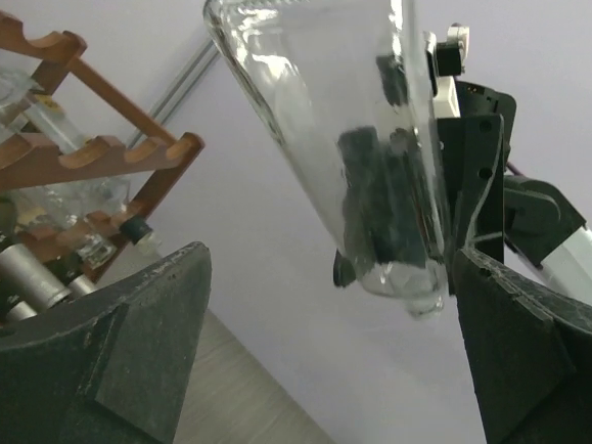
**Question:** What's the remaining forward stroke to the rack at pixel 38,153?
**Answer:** Roughly 0.129m ahead of the tips.

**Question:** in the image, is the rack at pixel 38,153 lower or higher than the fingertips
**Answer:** In the image, the rack at pixel 38,153 appears higher than the fingertips.

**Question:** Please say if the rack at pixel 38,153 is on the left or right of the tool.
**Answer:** For the rack at pixel 38,153, it's left.

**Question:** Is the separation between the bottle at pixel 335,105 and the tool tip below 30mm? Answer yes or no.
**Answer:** No

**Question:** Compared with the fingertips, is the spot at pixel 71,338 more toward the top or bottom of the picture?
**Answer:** The spot at pixel 71,338 is nearer the bottom of the picture than the fingertips.

